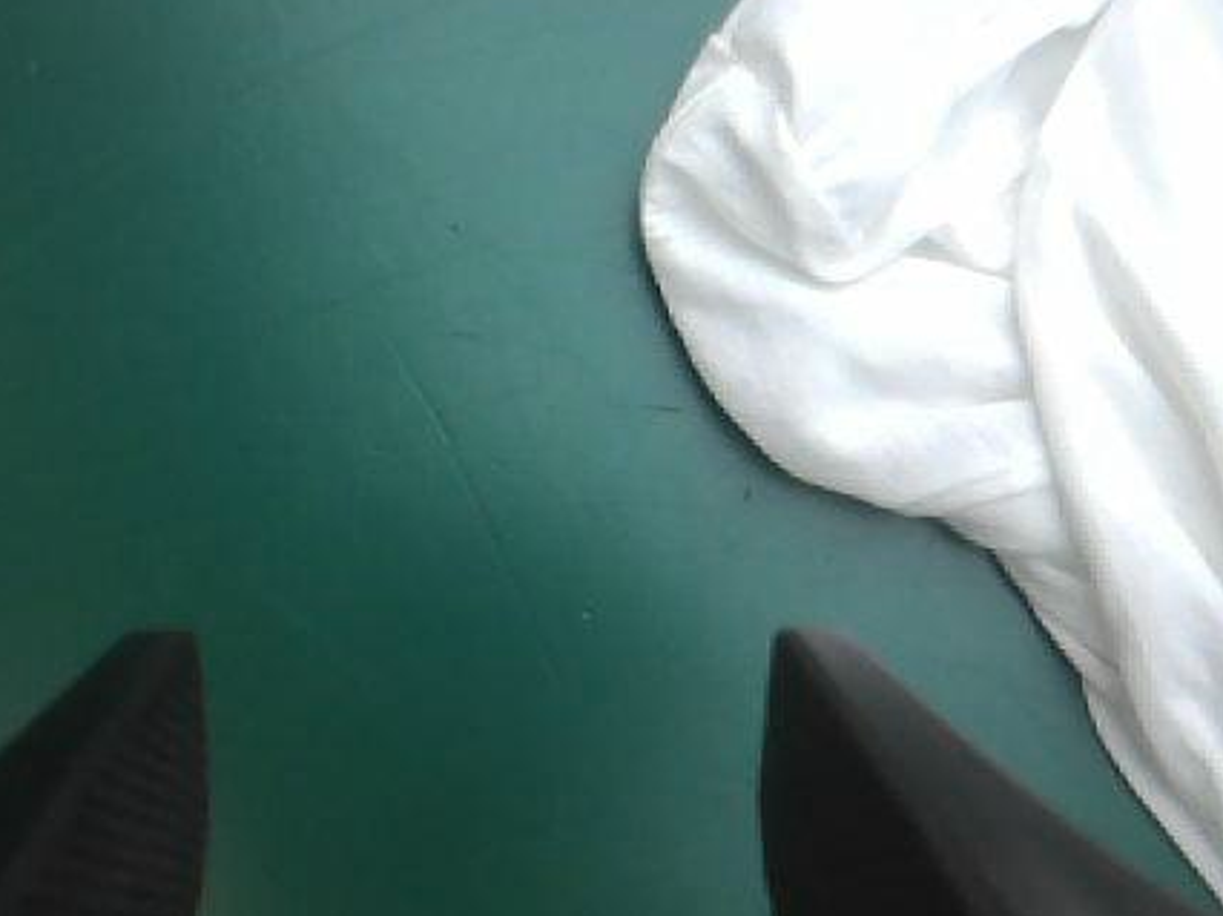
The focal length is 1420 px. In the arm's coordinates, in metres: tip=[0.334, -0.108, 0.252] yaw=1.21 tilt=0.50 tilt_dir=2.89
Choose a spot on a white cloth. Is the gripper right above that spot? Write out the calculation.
White cloth: at (1029, 182)
Spot straight below the gripper: (538, 621)
Error right in the picture ~ 0.102 m
Error up in the picture ~ 0.087 m
Picture right, in the arm's axes = (cos(yaw), sin(yaw)) = (cos(1.21), sin(1.21)) = (0.353, 0.936)
Picture up, in the arm's axes = (-sin(yaw), cos(yaw)) = (-0.936, 0.353)
Move = error right * picture right + error up * picture up = 0.102 * (0.353, 0.936) + 0.087 * (-0.936, 0.353) = (-0.045, 0.126) m
New position = tip + move = (0.334, -0.108) + (-0.045, 0.126) = (0.289, 0.018) m
Distance to move = sqrt((-0.045)**2 + 0.126**2) = 0.134 m
Lined up (within 0.02 m)? 0.134 >= 0.02, so no
